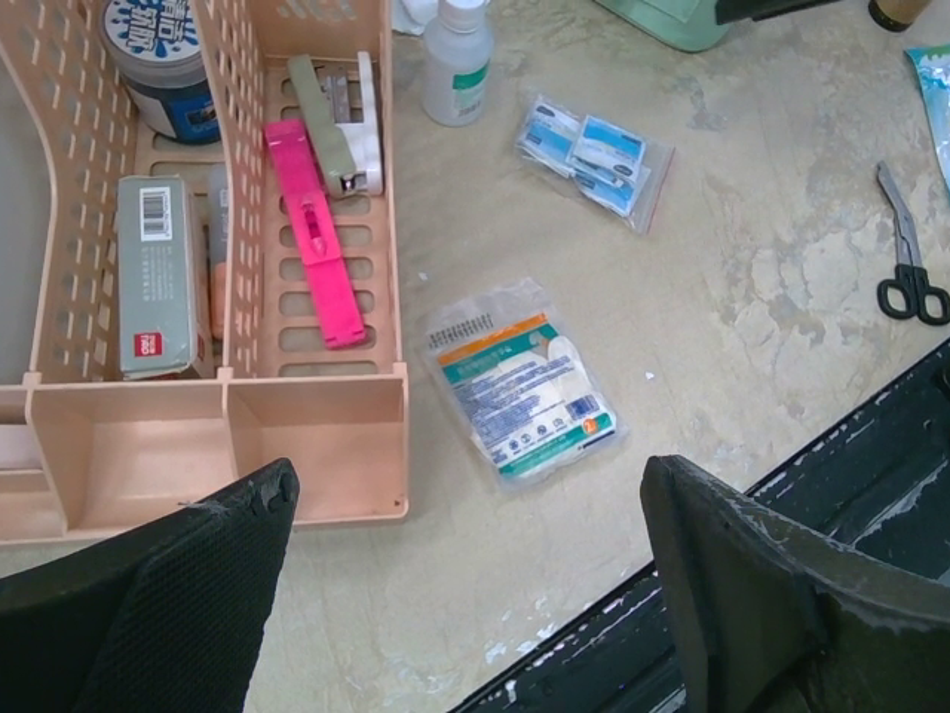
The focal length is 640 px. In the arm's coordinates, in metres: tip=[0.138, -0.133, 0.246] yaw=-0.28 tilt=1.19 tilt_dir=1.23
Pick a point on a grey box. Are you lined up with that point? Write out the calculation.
Grey box: pixel (162, 268)
Where the gripper would land if lowered vertically: (432, 548)
Offset right in the picture ≈ -0.150 m
Offset up in the picture ≈ 0.133 m
Picture right, in the arm's axes = (cos(yaw), sin(yaw)) = (cos(-0.28), sin(-0.28)) = (0.961, -0.276)
Picture up, in the arm's axes = (-sin(yaw), cos(yaw)) = (0.276, 0.961)
Move = offset right × picture right + offset up × picture up = -0.150 × (0.961, -0.276) + 0.133 × (0.276, 0.961) = (-0.107, 0.169) m
New position = tip + move = (0.138, -0.133) + (-0.107, 0.169) = (0.031, 0.036) m
Length of the move = √((-0.107)² + 0.169²) = 0.200 m
Lined up (within 0.02 m)? 0.200 ≥ 0.02, so no
